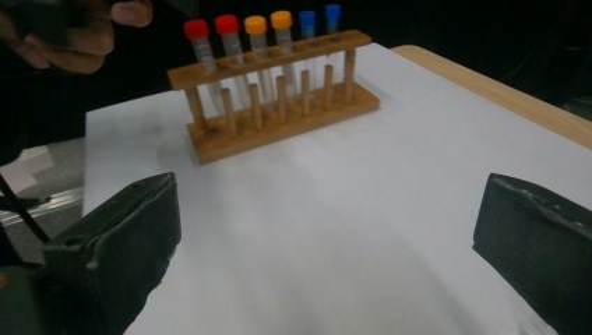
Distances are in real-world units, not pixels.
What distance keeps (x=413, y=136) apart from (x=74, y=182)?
146.0 cm

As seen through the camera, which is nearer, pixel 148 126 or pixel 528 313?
pixel 528 313

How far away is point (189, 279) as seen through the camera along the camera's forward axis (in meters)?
0.235

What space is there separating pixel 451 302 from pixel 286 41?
293 millimetres

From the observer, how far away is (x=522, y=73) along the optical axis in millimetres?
1280

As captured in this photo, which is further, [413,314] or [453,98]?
[453,98]

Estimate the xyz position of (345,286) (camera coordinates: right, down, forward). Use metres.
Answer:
(0.037, 0.089, 0.224)

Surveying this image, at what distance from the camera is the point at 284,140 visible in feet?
1.193

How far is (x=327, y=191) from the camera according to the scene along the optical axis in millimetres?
297

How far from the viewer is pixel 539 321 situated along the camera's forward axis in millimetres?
200

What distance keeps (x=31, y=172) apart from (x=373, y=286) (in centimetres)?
168.9

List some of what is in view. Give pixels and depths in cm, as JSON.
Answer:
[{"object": "wooden rack", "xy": [279, 117], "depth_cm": 35.8}]

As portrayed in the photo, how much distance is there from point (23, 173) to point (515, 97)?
5.819ft

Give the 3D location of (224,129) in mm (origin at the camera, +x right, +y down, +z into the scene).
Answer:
(-84, -45, 360)

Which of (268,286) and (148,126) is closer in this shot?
(268,286)

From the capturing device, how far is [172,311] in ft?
0.709

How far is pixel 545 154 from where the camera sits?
0.323 meters

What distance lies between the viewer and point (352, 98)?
15.67 inches
